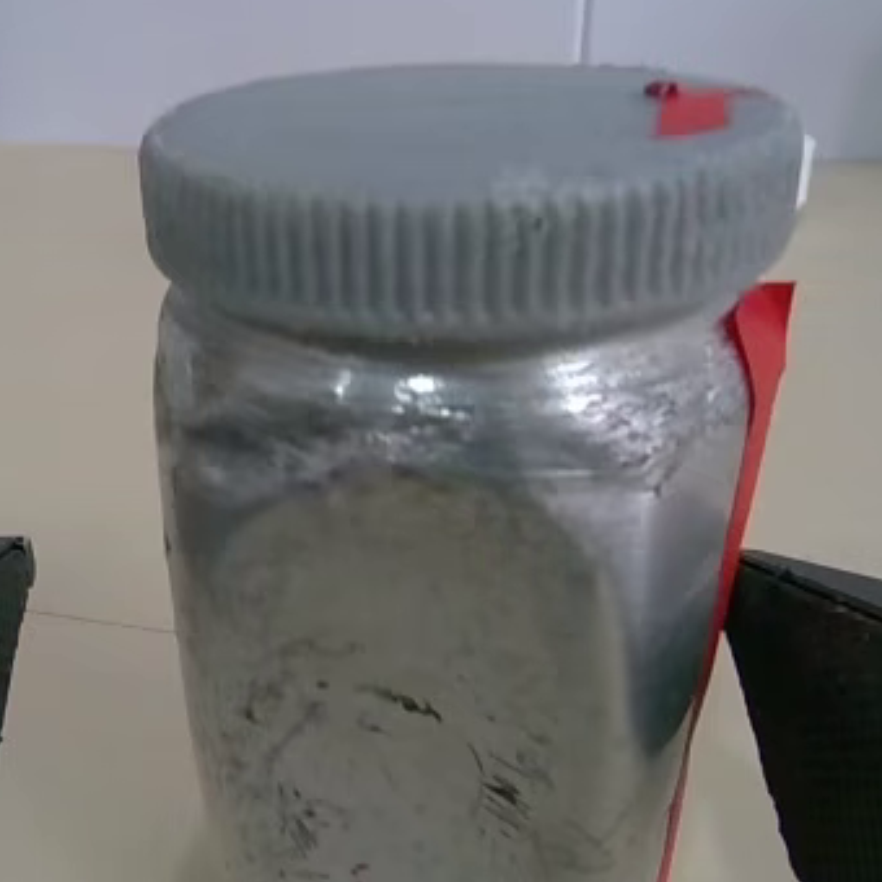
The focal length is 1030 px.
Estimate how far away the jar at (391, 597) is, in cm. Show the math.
Actual span ≈ 4.7 cm
Opposite edges: (172, 597), (727, 597)
Apparent span = 727 - 172 = 555 px
Depth = focal length * actual span / apparent span = 1030 * 4.7 / 555 = 8.7 cm
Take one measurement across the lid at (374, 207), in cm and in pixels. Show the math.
Actual span ≈ 4.5 cm
Opposite edges: (143, 207), (797, 207)
Apparent span = 797 - 143 = 654 px
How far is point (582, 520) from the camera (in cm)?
7.0
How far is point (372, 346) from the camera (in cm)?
6.6
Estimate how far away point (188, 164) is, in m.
0.068
